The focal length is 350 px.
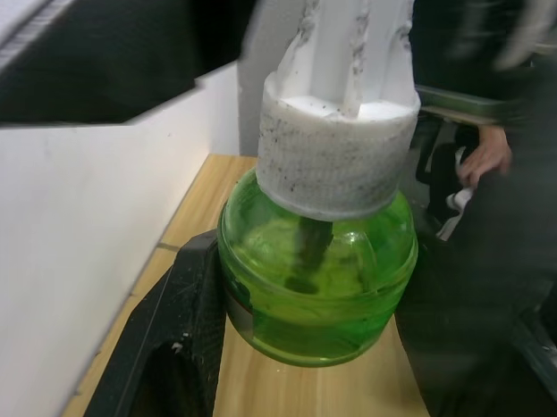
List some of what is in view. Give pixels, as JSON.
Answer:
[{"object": "green liquid bottle", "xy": [316, 291]}]

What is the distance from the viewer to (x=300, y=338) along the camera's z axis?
7.1cm

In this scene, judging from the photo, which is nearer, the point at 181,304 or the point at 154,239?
the point at 181,304

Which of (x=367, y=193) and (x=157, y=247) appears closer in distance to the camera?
(x=367, y=193)

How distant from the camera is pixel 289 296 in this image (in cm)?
6.5

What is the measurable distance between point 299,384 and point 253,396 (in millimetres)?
42

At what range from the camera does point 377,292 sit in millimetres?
66

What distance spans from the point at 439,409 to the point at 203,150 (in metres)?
0.577

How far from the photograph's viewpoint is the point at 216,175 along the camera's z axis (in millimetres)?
584

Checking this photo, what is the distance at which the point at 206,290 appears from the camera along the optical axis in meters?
0.068

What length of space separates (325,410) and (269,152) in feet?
1.014

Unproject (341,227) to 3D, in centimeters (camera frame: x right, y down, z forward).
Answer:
(1.1, 0.3, 6.1)

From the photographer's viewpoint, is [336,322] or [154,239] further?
[154,239]

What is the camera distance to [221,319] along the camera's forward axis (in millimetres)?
77

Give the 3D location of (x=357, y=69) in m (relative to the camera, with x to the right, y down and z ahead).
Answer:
(0.012, -0.021, 0.053)

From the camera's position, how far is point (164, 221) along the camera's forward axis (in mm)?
481

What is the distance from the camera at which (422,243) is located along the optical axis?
0.075 metres

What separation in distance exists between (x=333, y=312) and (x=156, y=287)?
34 mm
